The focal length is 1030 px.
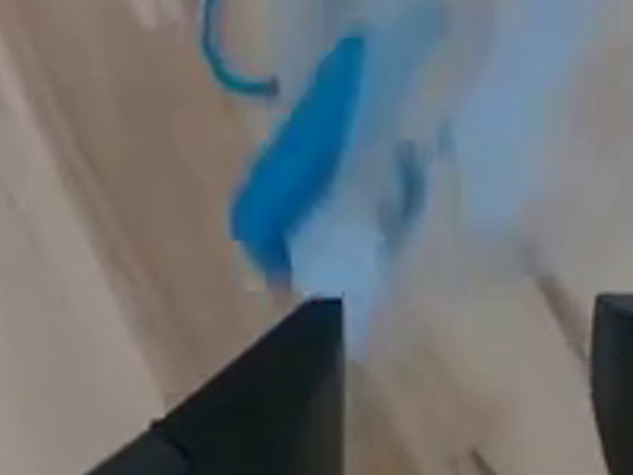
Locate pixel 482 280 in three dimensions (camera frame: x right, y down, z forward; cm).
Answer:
(4.4, 1.1, 26.9)

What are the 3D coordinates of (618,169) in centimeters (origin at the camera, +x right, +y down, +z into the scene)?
(8.1, -1.8, 27.0)

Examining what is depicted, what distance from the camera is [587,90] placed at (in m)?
0.275

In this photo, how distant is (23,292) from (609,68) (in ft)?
0.561

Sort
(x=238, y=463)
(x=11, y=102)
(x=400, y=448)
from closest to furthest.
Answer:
(x=238, y=463) < (x=400, y=448) < (x=11, y=102)

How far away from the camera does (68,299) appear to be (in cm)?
28.2

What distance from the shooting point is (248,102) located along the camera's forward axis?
0.939 feet

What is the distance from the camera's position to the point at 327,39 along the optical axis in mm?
287

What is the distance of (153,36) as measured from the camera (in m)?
0.294

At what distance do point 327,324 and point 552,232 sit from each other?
17.9 cm

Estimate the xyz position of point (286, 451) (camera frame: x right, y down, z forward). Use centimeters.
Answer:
(-0.2, 1.5, 7.7)

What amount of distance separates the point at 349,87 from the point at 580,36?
6.6 cm

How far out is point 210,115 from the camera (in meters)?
0.287

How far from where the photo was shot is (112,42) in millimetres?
295

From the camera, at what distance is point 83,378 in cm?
27.8

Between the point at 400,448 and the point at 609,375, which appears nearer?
the point at 609,375

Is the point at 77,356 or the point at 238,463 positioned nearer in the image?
the point at 238,463

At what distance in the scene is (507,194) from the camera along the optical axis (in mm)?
272

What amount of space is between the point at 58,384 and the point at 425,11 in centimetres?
14.2

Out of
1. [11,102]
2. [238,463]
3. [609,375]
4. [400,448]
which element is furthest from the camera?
[11,102]

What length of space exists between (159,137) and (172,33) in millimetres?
31
